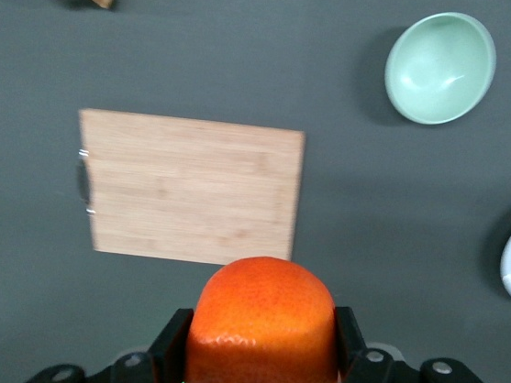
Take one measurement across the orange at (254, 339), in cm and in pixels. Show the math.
True span ≈ 5.7 cm
Edges: (187, 339), (335, 339)
Span in pixels = 335 - 187 = 148 px
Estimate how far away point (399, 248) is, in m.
0.608
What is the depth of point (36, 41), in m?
0.500
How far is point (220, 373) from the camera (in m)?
0.125
